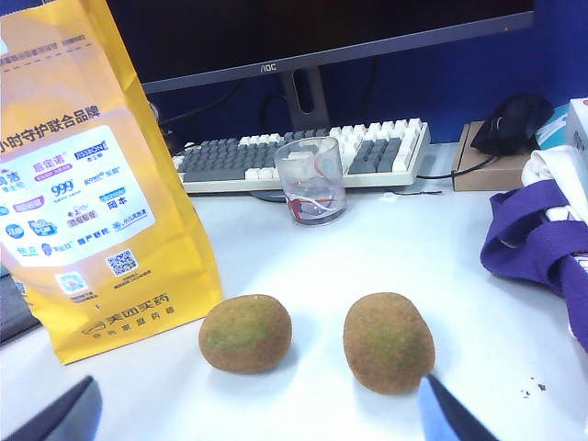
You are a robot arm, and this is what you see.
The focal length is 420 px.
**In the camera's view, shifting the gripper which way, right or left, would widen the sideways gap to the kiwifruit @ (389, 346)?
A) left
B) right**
A

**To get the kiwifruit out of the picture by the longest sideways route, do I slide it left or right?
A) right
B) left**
B

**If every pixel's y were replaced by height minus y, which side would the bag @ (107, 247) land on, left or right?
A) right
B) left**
B

